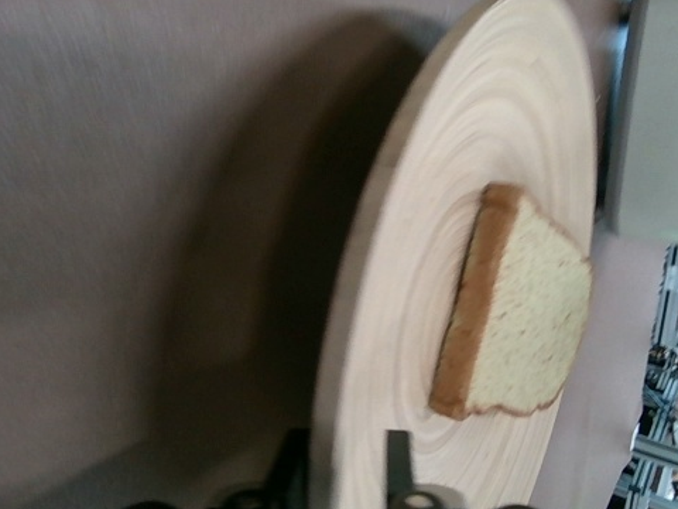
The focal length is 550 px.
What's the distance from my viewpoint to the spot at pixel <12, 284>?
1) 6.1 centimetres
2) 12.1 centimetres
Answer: 2)
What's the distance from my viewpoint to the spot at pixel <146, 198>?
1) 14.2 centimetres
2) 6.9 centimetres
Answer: 1)
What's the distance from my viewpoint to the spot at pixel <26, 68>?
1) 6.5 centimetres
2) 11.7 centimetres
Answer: 2)
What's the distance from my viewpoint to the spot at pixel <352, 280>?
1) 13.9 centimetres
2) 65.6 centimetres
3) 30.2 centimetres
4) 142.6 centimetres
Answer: 1)
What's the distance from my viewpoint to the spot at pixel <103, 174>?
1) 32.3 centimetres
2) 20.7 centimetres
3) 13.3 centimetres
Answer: 3)
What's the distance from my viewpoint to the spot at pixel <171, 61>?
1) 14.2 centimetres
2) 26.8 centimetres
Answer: 1)
